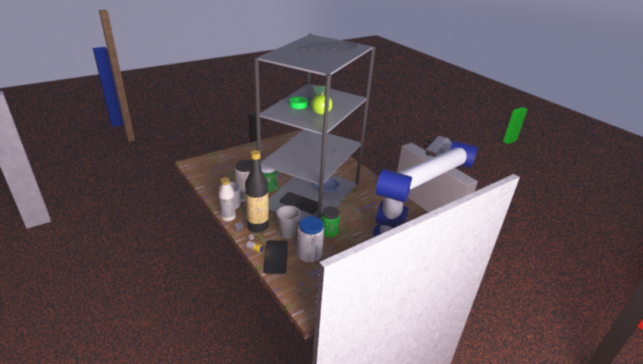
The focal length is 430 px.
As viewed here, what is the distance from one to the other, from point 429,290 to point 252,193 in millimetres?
640

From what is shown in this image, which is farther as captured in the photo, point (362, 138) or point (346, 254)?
point (362, 138)

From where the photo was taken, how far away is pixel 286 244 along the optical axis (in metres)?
1.441

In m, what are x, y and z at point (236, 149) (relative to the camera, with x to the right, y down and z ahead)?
(-0.393, -0.149, 1.971)

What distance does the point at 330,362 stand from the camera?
3.845ft

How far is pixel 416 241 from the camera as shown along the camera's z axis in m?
1.118

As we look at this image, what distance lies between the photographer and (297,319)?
1198mm

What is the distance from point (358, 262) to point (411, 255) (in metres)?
0.207

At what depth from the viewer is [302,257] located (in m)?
1.381

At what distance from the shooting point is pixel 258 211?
56.86 inches

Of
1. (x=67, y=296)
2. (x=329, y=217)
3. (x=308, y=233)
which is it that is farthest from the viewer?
(x=67, y=296)

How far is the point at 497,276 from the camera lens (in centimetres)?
266.1

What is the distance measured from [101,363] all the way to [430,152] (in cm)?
180.6

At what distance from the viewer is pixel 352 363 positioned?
125.3cm

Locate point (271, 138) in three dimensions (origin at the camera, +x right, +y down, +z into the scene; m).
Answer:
(-0.242, -0.212, 2.082)

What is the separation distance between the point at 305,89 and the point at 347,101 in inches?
7.19

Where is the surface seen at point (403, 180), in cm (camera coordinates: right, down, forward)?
(24.2, -0.3, 127.0)

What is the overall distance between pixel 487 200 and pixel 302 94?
745 mm

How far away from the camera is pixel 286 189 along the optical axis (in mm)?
1714

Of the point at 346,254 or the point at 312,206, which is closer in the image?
the point at 346,254

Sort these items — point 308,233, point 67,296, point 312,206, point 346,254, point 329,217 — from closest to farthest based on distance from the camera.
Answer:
point 346,254 < point 308,233 < point 329,217 < point 312,206 < point 67,296

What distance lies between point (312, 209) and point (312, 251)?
0.272 meters
